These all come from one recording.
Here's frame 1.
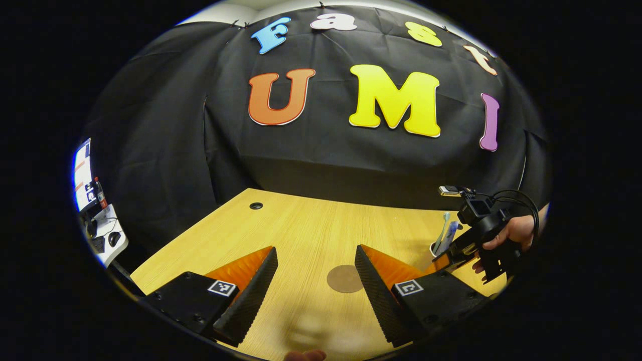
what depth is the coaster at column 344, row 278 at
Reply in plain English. I'd say 11.0 inches.
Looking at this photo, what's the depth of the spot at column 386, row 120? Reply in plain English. The depth is 19.1 inches.
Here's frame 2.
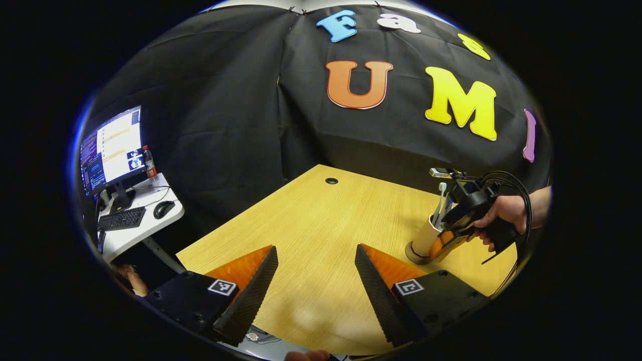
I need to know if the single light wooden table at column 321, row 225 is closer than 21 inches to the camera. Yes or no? Yes.
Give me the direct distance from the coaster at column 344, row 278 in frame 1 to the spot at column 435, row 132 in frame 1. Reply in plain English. Around 23.9 inches, point to point.
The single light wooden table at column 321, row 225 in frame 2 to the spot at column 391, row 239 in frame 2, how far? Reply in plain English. Roughly 7.2 inches in a straight line.
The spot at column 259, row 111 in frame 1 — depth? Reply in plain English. 21.8 inches or so.
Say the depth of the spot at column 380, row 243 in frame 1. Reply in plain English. 15.5 inches, roughly.
